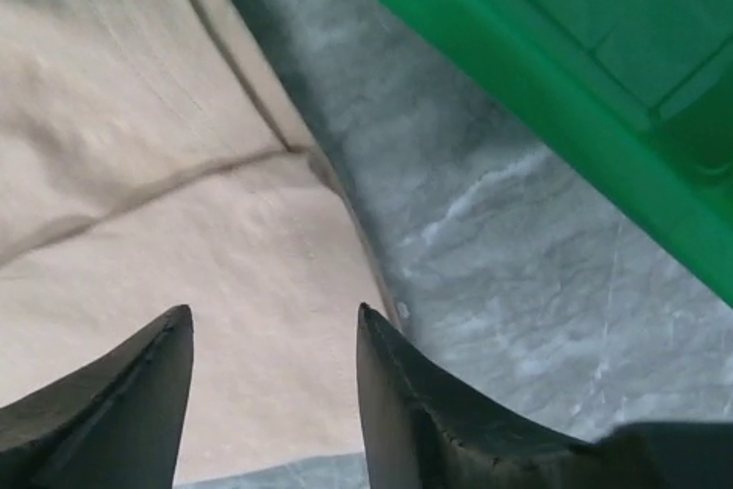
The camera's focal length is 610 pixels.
(1) Along the direction of approach, how far does the tan cloth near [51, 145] lie ahead of the tips? Answer in centimetres. Tell me briefly.
Solution: That'd be 6.5 cm.
(2) The green tray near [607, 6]: how far in front of the fingers, along the direction the hand points? Answer in centimetres. Tell me briefly.
Solution: Around 7.0 cm forward.
(3) How much do the fingers need to go left or right to get in line with the green tray? Answer in centimetres. Tell me briefly.
Solution: Something like 8.8 cm right.
(4) Which way should I jog the tool to line it up with the tan cloth, left or right? Tell me briefly.
Solution: It's left for the tan cloth.
